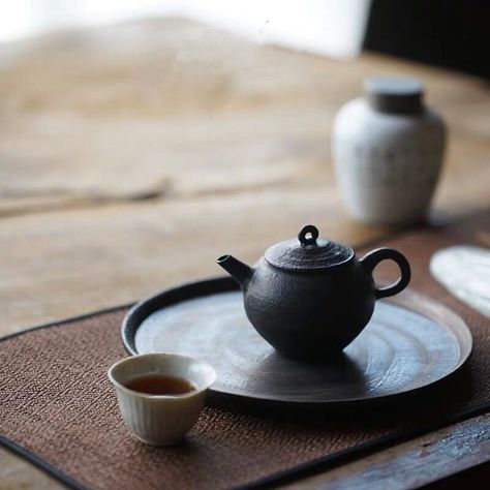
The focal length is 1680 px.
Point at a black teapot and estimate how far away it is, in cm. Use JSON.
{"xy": [312, 294], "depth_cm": 116.9}
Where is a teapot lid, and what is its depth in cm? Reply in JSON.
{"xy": [308, 252], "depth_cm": 118.1}
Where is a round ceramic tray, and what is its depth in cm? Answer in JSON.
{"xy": [274, 377], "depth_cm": 118.5}
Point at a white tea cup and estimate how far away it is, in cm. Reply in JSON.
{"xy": [160, 406], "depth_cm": 109.3}
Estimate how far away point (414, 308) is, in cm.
132.0
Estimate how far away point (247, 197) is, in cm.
171.9
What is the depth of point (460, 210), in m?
1.698
